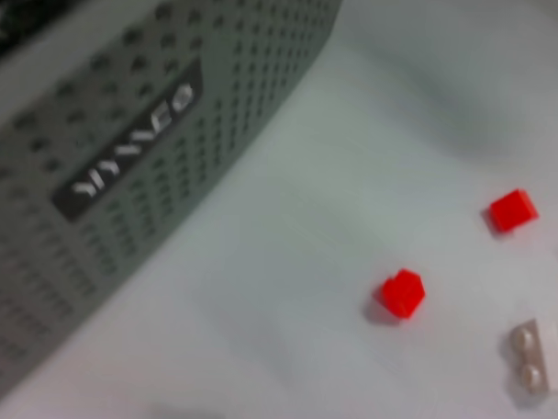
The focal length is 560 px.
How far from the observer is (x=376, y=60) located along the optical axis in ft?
1.018

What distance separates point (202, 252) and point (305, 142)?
7.8 centimetres

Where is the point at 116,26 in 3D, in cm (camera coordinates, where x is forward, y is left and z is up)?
(11.0, 3.2, 3.6)

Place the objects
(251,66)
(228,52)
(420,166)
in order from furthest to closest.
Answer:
(420,166) > (251,66) > (228,52)

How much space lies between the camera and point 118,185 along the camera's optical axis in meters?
0.168

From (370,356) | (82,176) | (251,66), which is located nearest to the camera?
(82,176)

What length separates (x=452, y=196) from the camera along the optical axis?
0.924 ft

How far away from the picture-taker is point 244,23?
174 millimetres

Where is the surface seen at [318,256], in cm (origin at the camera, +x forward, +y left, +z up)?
(26.0, -1.8, -2.2)

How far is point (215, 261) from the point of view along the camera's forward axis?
25.3 centimetres

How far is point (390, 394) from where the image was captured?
239mm

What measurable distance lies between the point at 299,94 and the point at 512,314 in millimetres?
150

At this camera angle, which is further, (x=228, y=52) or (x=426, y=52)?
(x=426, y=52)

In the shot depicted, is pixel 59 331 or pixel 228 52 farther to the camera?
pixel 59 331

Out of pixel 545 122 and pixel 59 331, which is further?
pixel 545 122

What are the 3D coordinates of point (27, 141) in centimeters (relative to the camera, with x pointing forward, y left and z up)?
(12.0, 5.3, 1.5)

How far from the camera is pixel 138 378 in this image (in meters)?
0.229

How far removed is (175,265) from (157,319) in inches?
0.99

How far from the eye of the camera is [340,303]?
0.252m

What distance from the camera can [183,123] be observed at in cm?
17.9

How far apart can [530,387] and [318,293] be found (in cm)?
9.8

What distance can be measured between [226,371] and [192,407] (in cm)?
1.9

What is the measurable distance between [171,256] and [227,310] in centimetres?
3.5
